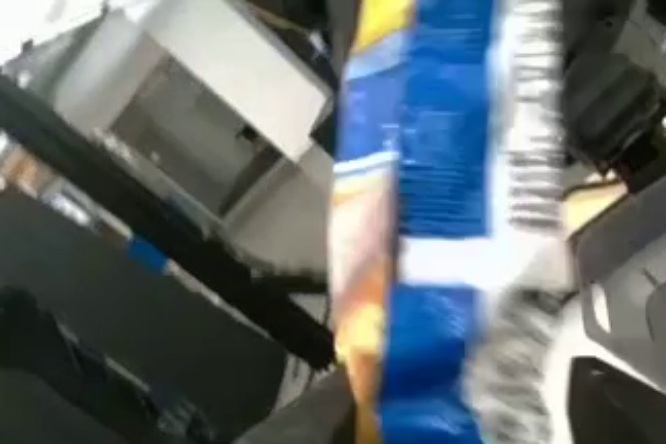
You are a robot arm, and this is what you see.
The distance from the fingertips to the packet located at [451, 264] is 2.9 centimeters.
